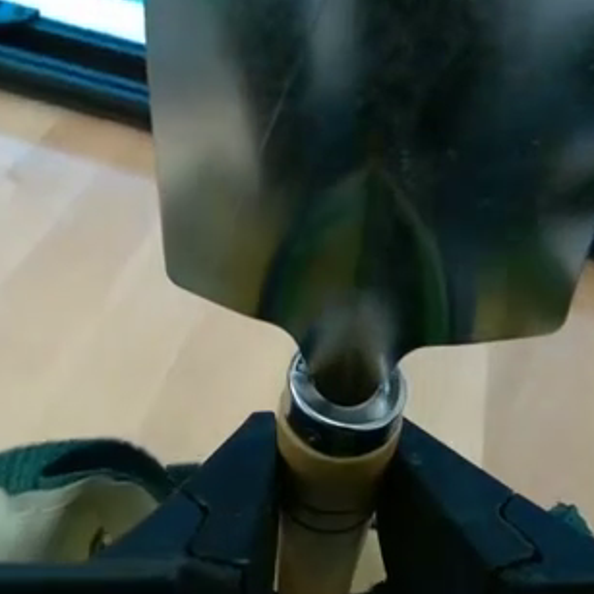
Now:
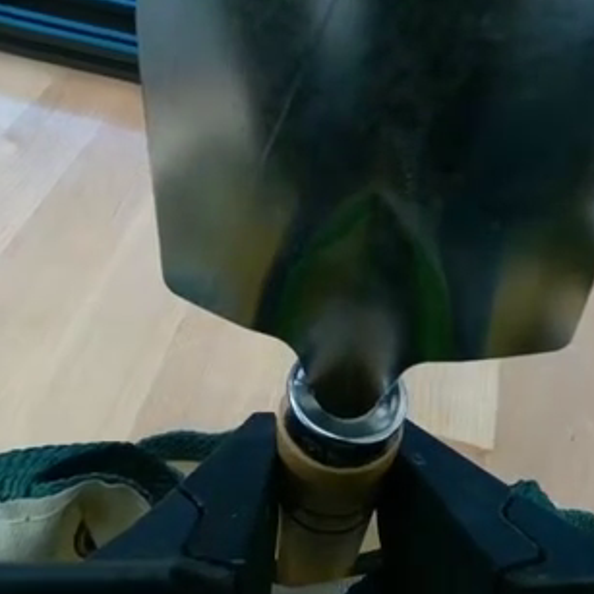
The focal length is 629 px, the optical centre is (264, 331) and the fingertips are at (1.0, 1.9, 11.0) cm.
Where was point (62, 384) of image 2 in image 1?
[58, 413]
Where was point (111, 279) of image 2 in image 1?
[108, 315]
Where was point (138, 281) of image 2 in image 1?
[135, 316]
